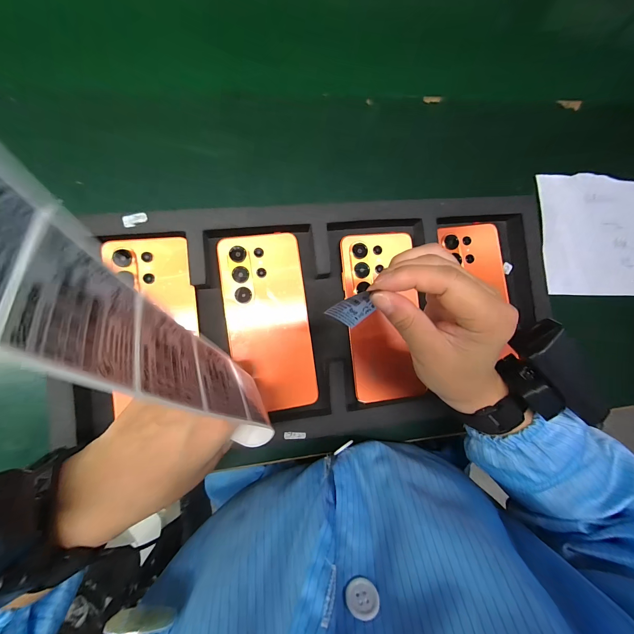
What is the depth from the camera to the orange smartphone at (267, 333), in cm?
27.2
